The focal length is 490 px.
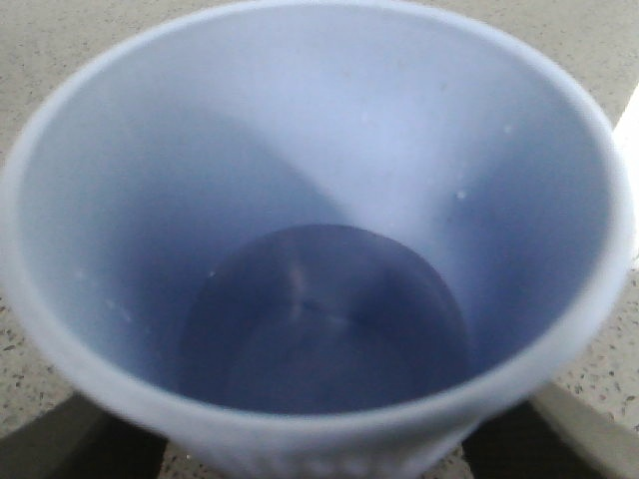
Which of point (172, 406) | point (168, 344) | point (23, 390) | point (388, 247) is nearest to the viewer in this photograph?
point (172, 406)

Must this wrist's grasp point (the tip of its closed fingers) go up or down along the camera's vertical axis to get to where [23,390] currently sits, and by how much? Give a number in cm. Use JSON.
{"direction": "down", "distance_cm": 2.0}

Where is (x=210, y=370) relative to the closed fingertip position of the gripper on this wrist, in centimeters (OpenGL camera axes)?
(-2.5, 0.2, 1.4)

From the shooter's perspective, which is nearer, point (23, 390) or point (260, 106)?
point (260, 106)

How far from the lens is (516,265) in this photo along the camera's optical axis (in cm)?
9.0

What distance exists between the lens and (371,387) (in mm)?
138

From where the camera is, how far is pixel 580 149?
72mm

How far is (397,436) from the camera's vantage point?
5.3cm

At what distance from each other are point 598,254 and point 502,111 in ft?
0.11

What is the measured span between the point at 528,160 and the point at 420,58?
28mm

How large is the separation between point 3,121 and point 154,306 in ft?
0.71

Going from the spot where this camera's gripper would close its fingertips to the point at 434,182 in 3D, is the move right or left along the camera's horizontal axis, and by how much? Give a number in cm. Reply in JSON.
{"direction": "right", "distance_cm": 2.4}

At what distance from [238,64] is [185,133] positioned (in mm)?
18

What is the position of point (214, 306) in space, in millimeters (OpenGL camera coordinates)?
(-29, -21, -131)

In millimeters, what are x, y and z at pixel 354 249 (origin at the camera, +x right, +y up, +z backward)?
(9, -6, -141)

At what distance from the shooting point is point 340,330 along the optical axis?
5.72 inches

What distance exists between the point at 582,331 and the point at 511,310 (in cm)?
3.5

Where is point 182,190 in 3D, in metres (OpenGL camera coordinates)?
(-0.031, 0.008, -0.107)

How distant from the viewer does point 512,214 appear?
90 millimetres

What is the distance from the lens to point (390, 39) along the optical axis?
0.10 meters

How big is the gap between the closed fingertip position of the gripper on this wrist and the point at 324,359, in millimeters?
25

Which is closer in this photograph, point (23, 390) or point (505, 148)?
point (505, 148)

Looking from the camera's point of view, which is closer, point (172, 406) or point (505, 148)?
point (172, 406)

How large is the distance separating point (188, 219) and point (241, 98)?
0.03 meters

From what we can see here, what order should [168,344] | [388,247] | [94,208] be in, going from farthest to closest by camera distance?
[388,247] > [168,344] > [94,208]

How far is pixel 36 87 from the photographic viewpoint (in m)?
0.28

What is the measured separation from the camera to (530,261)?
3.33 inches
